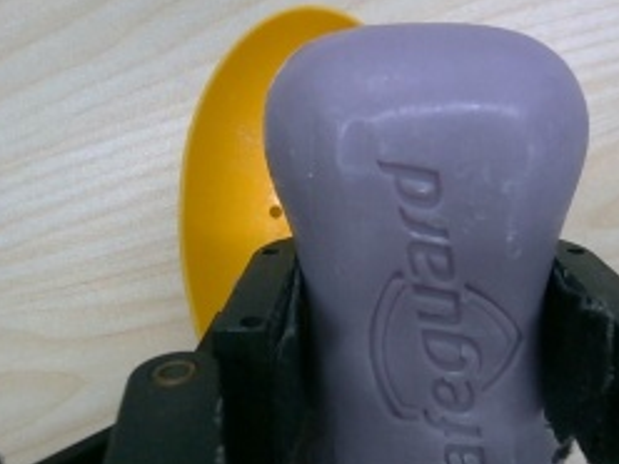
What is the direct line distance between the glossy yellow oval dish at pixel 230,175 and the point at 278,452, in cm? About 9.8 cm apart.
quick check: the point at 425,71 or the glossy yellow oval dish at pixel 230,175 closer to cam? Closer: the point at 425,71
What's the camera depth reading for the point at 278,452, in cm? It's 7.3 cm away.
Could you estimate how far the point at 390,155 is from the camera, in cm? About 6.7 cm.
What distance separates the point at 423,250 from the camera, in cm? 6.9 cm, roughly.
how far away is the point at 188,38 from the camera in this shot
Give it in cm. I'd say 20.5 cm.
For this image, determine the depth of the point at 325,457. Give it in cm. 8.0 cm, roughly.
